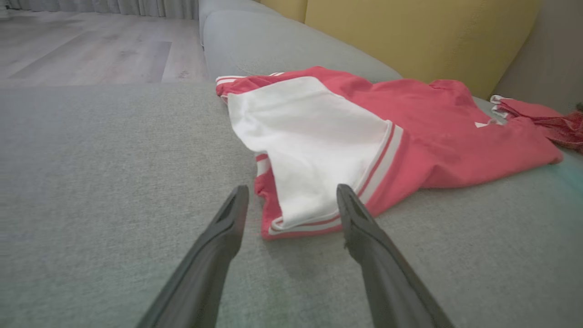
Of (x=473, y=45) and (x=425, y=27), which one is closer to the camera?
(x=473, y=45)

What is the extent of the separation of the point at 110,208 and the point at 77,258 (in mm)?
32

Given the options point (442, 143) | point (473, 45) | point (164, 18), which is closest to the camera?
point (442, 143)

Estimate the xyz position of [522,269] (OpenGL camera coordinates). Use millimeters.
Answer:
(166, -68, -149)

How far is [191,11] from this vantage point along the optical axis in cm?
276.3

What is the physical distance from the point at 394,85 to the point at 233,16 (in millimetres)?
927

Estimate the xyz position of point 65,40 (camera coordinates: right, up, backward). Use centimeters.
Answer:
(-166.8, 99.3, -154.3)

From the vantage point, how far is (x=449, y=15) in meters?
0.595

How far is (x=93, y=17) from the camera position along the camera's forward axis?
220.3 cm

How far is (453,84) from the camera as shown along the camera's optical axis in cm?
38.1

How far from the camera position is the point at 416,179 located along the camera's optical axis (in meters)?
0.172

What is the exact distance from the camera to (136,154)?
0.553ft

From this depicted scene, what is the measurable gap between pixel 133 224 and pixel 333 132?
0.147 metres

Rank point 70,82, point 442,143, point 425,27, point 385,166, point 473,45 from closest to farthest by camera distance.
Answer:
point 385,166 → point 442,143 → point 473,45 → point 425,27 → point 70,82

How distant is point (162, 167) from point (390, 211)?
17.2 centimetres

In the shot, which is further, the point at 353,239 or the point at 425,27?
the point at 425,27

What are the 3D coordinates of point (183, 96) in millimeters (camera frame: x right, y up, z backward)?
(-127, 93, -262)

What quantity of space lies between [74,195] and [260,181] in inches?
4.57

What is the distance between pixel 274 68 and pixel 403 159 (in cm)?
43.0

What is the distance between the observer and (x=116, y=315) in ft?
0.311

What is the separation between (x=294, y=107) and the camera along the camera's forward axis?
0.171 meters

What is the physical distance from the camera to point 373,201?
156 millimetres

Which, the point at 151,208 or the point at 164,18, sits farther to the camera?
the point at 164,18
